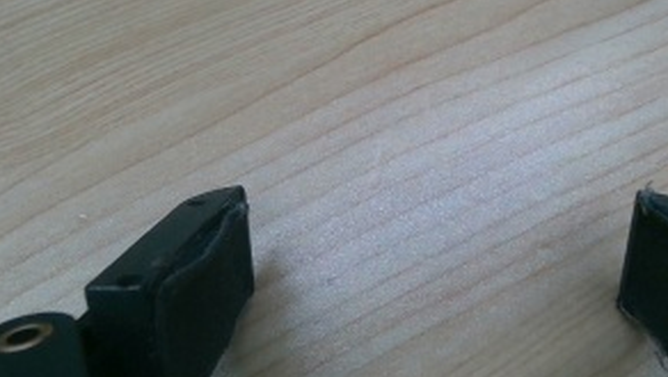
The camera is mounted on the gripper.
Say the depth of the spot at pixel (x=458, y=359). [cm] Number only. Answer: 9.5
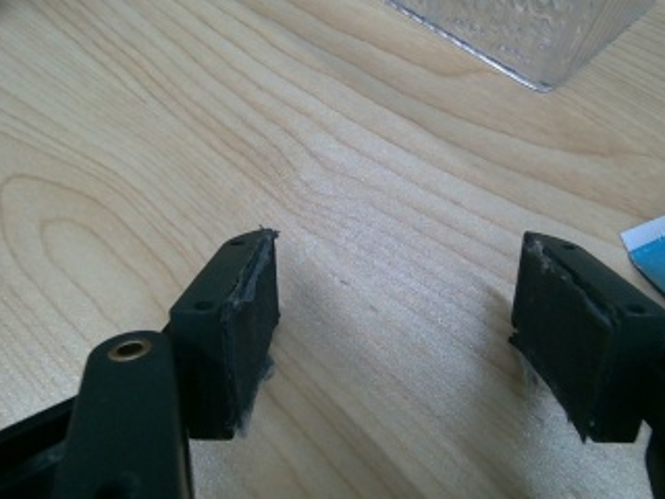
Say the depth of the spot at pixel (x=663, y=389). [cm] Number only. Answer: 6.2
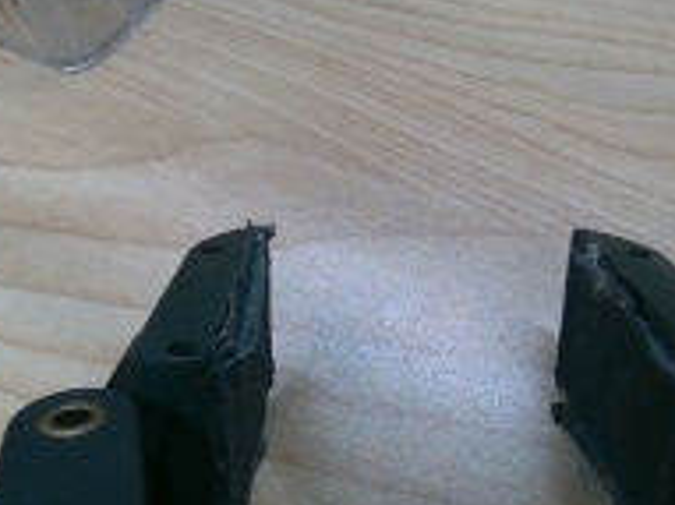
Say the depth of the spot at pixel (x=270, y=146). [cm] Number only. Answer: 13.6
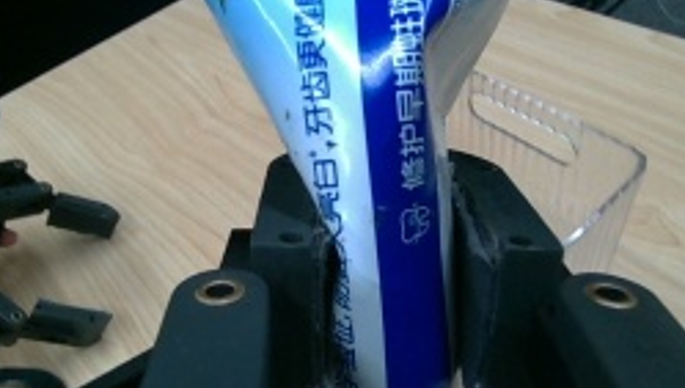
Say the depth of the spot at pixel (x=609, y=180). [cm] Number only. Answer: 22.1
